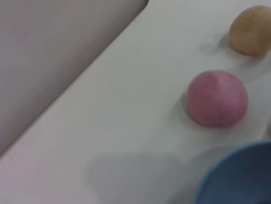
**Give me the width of the pink ball seen at 216,98, please. Write numbers in words.**
six centimetres

**In terms of depth, which comes first from the camera: the pink ball seen at 216,98 or the tan ball seen at 252,30?**
the pink ball

